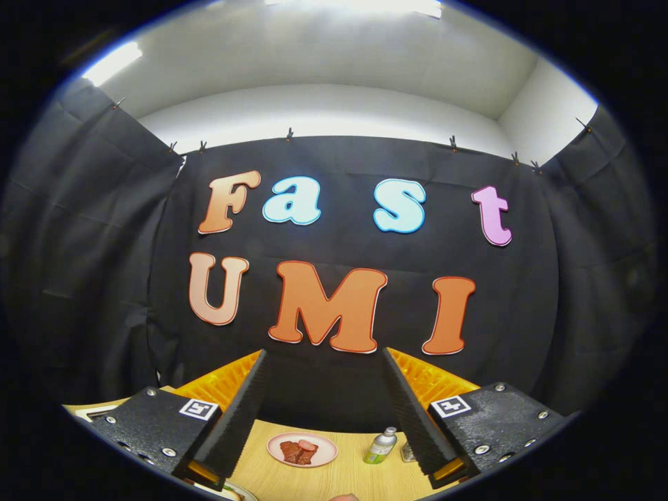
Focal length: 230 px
how far is the spot at pixel [463, 259] from the spot at pixel [369, 210] in real life
Use cm.
36.1
Distance from camera: which is greater, the spot at pixel [463, 259] or the spot at pixel [212, 152]?
spot at pixel [212, 152]
What's the depth of the spot at pixel [304, 408] in this frame (cm)?
60.7
Judging from the image, how far is the spot at pixel [212, 152] from the spot at pixel [304, 408] (cm)?
132.8
